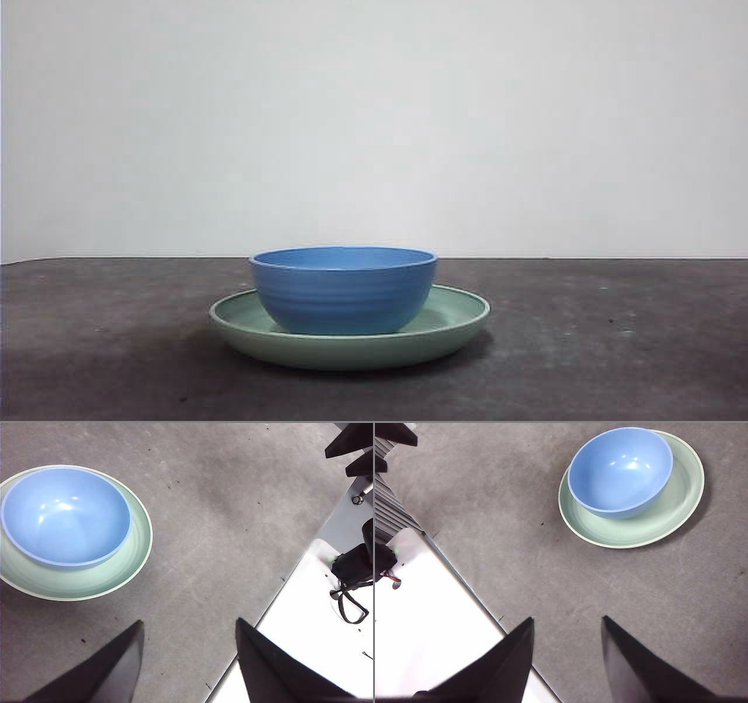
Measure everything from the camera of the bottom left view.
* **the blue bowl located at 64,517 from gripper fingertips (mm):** 277
